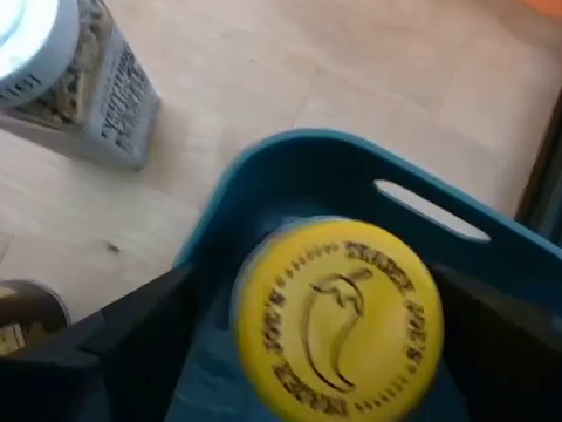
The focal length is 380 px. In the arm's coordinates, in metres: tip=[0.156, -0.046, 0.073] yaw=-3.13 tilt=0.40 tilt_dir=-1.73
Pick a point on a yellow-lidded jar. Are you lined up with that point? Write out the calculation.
Yellow-lidded jar: at (336, 317)
Spot straight below the gripper: (314, 277)
Gap right in the picture: about 0.001 m
Gap up in the picture: about -0.006 m
Picture right, in the arm's axes = (cos(yaw), sin(yaw)) = (cos(-3.13), sin(-3.13)) = (-1.000, -0.012)
Picture up, in the arm's axes = (-sin(yaw), cos(yaw)) = (0.012, -1.000)
Move = gap right * picture right + gap up * picture up = 0.001 * (-1.000, -0.012) + (-0.006) * (0.012, -1.000) = (-0.001, 0.006) m
New position = tip + move = (0.156, -0.046) + (-0.001, 0.006) = (0.155, -0.040) m
Length of the move = sqrt((-0.001)^2 + 0.006^2) = 0.006 m
Lined up (within 0.02 m)? 0.006 < 0.02, so yes
